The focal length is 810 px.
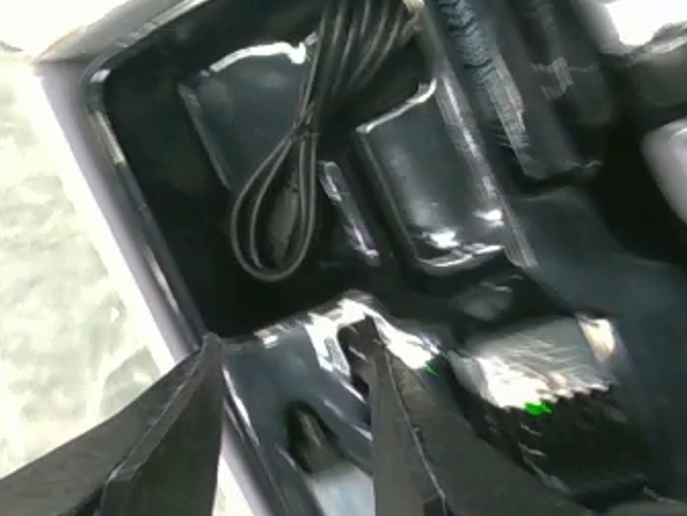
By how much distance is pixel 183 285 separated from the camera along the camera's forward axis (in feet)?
0.836

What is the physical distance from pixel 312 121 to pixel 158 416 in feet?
0.532

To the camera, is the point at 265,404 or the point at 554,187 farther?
the point at 265,404

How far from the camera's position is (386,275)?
243mm

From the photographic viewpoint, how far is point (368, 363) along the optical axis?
244mm

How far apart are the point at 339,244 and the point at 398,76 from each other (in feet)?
0.180

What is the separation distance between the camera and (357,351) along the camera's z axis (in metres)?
0.244

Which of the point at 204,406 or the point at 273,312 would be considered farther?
the point at 273,312

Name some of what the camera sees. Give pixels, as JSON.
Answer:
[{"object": "cable", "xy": [298, 173]}]

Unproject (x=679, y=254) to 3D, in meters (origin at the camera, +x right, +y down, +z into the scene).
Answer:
(0.087, -0.001, 0.212)

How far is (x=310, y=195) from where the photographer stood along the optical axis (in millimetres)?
256

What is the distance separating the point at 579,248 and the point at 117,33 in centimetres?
14.5

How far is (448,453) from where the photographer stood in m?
0.095

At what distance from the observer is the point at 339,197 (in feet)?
0.846

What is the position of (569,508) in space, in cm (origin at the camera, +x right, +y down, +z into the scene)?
(2.2, 2.4, 7.8)

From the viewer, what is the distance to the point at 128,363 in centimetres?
33.4

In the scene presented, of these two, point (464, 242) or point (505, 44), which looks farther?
point (464, 242)

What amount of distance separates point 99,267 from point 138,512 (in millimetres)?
251
